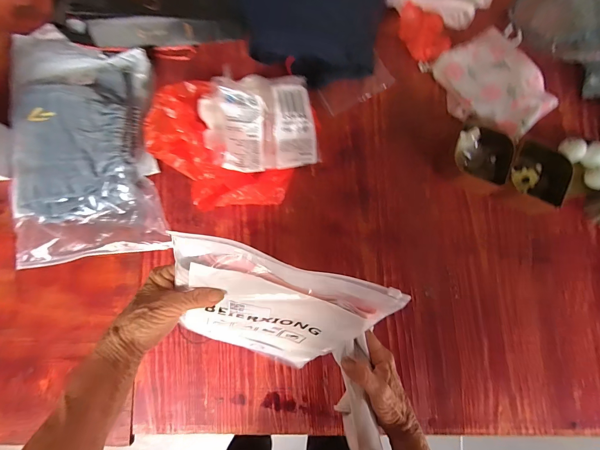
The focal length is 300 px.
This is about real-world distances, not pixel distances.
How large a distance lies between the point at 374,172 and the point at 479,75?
0.26 m

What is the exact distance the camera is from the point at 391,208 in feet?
1.83

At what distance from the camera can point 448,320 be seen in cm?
52.3

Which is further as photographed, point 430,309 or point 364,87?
point 364,87

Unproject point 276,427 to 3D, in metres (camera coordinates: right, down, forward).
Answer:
(-0.040, 0.355, 0.520)

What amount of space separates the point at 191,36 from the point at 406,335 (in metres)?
0.72

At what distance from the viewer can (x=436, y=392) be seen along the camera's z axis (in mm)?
516

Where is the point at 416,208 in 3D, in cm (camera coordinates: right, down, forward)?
(22.0, -3.2, 55.9)

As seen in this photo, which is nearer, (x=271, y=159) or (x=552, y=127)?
(x=271, y=159)

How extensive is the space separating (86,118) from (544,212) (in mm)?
857

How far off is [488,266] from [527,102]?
0.31 m

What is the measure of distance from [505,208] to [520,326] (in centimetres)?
21.1

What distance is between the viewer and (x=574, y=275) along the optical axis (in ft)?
1.74

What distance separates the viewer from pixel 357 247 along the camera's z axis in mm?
549

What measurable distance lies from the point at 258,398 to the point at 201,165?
1.395ft

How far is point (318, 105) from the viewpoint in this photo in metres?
0.58

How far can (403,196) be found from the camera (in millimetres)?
565

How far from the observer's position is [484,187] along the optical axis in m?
0.53

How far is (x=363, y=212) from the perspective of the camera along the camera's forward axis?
1.825 feet

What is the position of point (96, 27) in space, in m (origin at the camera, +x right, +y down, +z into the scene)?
(-0.404, -0.393, 0.590)

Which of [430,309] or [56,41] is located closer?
[430,309]
